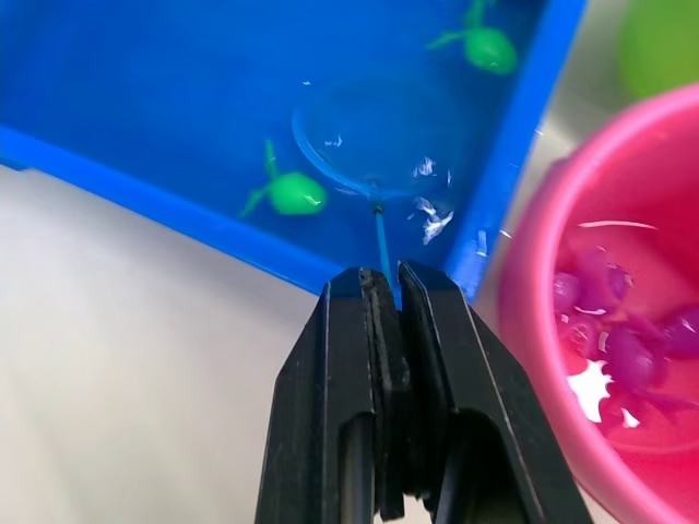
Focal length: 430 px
**Question:** From where this photo was taken, how far away is the pink bucket seen at 612,361 (millimeters)?
**Answer:** 156

**Question:** Range to point 639,147 (millimeters)?
**Answer:** 111

**Question:** Quick check: how far is the pink bucket seen at 612,361 from point 639,147 (millimeters)?
**Answer:** 84

**Question:** what depth is point 107,289 at
Use millimeters.
**Answer:** 210

**Question:** From this vantage point, how far off is point 38,463 (millimeters)?
**Answer:** 193

**Question:** Report the depth value at point 390,345. Use millimeters.
**Answer:** 67

**Question:** Depth-wise, which is further back, point 543,32 or point 651,286?
**Answer:** point 651,286

**Question:** Find the depth of point 232,330. Use millimeters.
**Answer:** 186

